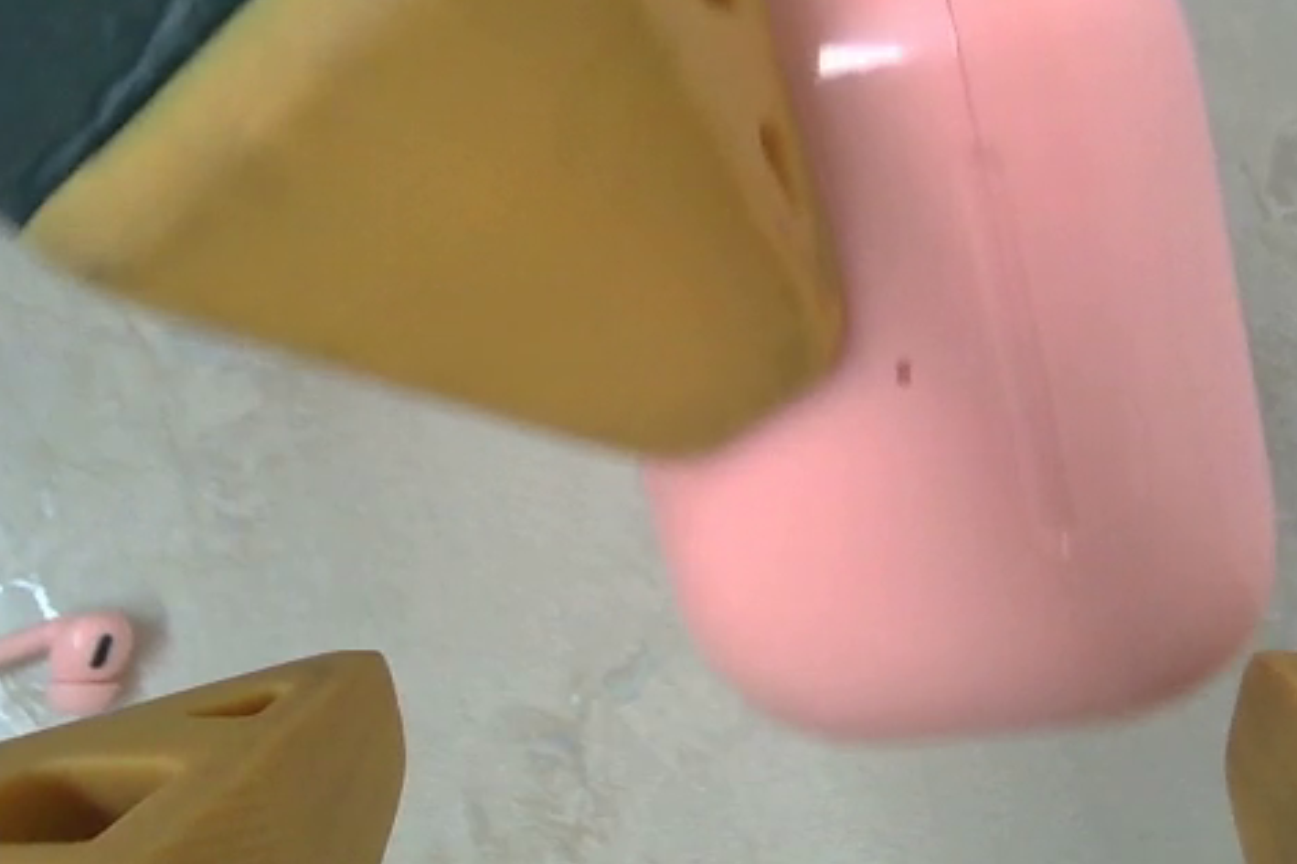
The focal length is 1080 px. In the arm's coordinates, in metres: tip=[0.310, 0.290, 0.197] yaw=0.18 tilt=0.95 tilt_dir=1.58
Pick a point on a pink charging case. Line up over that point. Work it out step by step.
Pink charging case: at (999, 528)
Going straight down, the gripper lands at: (815, 703)
Gap right in the picture ≈ 0.005 m
Gap up in the picture ≈ 0.007 m
Picture right, in the arm's axes = (cos(yaw), sin(yaw)) = (cos(0.18), sin(0.18)) = (0.984, 0.179)
Picture up, in the arm's axes = (-sin(yaw), cos(yaw)) = (-0.179, 0.984)
Move = gap right × picture right + gap up × picture up = 0.005 × (0.984, 0.179) + 0.007 × (-0.179, 0.984) = (0.004, 0.008) m
Target = tip + move = (0.310, 0.290) + (0.004, 0.008) = (0.314, 0.298) m
Length of the move = √(0.004² + 0.008²) = 0.009 m
Lined up already (within 0.02 m)? 0.009 < 0.02, so yes
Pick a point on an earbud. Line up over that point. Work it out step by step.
Earbud: at (86, 648)
Going straight down, the gripper lands at: (815, 703)
Gap right in the picture ≈ -0.125 m
Gap up in the picture ≈ 0.028 m
Picture right, in the arm's axes = (cos(yaw), sin(yaw)) = (cos(0.18), sin(0.18)) = (0.984, 0.179)
Picture up, in the arm's axes = (-sin(yaw), cos(yaw)) = (-0.179, 0.984)
Move = gap right × picture right + gap up × picture up = -0.125 × (0.984, 0.179) + 0.028 × (-0.179, 0.984) = (-0.128, 0.005) m
Target = tip + move = (0.310, 0.290) + (-0.128, 0.005) = (0.182, 0.295) m
Length of the move = √((-0.128)² + 0.005²) = 0.128 m
Lined up already (within 0.02 m)? 0.128 ≥ 0.02, so no
